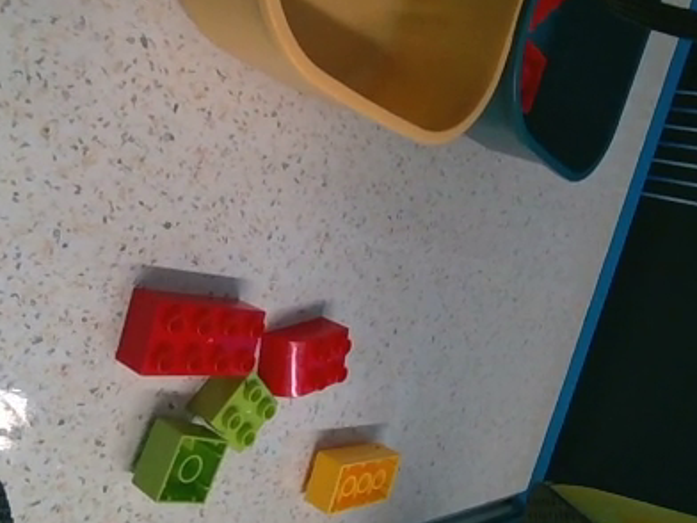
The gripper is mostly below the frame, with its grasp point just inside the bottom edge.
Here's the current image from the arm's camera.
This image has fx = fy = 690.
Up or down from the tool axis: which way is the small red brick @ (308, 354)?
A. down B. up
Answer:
A.
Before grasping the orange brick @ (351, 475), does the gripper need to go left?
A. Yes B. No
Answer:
B.
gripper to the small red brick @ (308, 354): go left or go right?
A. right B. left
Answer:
A.
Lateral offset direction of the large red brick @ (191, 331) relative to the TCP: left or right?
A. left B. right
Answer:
A.
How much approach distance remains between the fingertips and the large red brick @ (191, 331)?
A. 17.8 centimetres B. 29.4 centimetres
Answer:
A.
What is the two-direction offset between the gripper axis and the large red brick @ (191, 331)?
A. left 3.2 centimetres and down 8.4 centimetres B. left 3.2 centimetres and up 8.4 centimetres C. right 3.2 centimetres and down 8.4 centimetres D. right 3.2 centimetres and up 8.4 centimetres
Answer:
A.
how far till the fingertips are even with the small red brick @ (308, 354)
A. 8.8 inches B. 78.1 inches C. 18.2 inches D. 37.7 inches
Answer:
A.
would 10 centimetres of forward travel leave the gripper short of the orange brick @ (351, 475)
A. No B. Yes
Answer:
B.
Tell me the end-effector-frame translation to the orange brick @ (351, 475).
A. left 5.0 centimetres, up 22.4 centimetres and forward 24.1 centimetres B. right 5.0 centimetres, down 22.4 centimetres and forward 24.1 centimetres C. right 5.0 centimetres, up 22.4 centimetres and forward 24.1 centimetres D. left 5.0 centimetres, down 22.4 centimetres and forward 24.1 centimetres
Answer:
B.
